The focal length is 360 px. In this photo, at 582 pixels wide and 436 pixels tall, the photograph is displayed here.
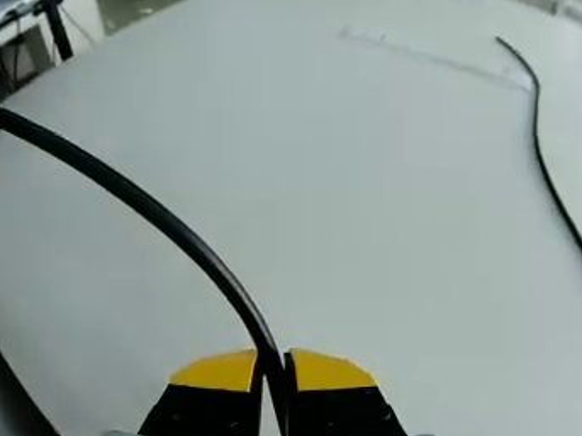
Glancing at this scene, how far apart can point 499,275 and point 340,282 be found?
0.388 feet

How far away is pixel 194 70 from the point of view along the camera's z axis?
44.8 centimetres

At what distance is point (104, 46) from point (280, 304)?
614 mm

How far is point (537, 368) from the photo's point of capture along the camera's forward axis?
0.177m

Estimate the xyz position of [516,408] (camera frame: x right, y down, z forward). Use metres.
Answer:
(0.138, 0.119, 0.164)

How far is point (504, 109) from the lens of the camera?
362 mm

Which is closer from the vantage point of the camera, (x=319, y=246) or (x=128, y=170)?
(x=319, y=246)

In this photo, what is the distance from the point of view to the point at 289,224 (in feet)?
0.880

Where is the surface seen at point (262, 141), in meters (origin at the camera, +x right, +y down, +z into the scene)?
(-0.027, -0.072, 0.334)

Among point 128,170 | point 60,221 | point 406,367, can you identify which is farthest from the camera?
point 128,170

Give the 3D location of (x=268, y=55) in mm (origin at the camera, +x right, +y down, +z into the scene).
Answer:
(-28, -227, 465)

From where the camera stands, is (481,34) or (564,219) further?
(481,34)

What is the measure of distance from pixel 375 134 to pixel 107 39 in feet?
1.903

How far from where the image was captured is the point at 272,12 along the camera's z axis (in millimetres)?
599

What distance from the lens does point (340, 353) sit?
0.201 metres

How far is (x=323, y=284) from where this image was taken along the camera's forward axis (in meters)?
0.234

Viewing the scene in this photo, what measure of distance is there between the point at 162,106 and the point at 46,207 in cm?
18.2

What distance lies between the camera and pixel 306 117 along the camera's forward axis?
0.357 metres

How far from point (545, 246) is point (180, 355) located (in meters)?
0.280

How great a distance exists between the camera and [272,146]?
1.079 ft

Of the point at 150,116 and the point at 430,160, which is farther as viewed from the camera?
the point at 150,116

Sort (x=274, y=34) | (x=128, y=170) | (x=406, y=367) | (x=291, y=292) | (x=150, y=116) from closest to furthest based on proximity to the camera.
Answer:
(x=406, y=367)
(x=291, y=292)
(x=128, y=170)
(x=150, y=116)
(x=274, y=34)

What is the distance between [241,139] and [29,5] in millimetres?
495
